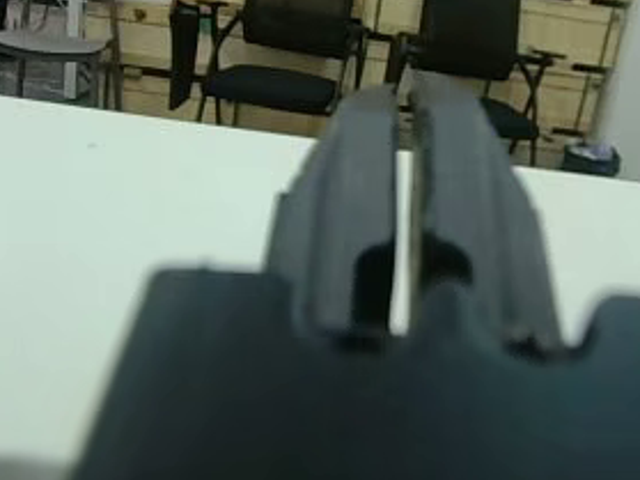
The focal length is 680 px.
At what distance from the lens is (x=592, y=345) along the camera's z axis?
2.36 inches

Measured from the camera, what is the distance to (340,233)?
7.9 centimetres

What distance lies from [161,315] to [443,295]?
27 mm

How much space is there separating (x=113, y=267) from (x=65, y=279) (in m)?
0.026

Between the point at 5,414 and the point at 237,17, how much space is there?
2607mm

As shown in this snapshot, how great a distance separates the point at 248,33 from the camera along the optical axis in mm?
2666

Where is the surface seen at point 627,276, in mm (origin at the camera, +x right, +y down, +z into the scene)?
(208, 26, 444)

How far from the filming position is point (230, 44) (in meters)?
2.816

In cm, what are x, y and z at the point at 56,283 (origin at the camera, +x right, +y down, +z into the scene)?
(-13.3, 2.1, 36.8)

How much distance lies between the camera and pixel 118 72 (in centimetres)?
286.7

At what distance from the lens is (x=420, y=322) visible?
0.065 meters

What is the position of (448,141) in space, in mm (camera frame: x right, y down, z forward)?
(18, -14, 92)

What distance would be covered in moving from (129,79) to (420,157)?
3.015 meters

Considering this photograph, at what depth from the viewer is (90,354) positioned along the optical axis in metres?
0.314

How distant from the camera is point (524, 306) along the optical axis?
70mm

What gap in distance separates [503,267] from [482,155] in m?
0.021

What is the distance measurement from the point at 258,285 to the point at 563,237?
47.3 cm

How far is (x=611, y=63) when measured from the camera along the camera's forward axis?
103.40 inches
